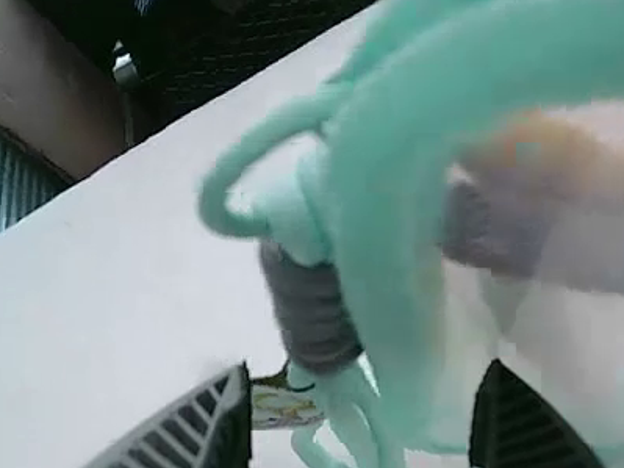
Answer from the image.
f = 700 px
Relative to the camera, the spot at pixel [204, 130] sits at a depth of 18 inches.
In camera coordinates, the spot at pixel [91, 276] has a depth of 18 inches.
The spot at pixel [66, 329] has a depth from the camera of 17 inches.
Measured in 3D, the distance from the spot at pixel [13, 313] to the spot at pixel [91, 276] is 3 inches.
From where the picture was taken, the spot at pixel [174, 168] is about 18 inches away.
